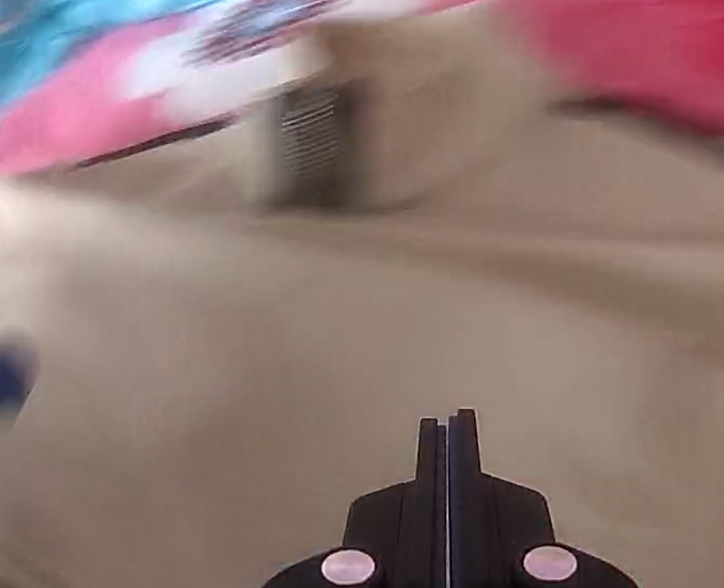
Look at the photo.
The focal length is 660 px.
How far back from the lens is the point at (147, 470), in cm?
Approximately 22 cm

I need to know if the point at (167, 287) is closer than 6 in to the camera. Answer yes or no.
No

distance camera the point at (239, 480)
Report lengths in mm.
Approximately 209 mm

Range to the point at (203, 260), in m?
Approximately 0.28 m

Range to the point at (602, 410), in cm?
Approximately 19 cm

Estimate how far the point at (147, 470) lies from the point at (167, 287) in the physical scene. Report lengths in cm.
Approximately 9 cm

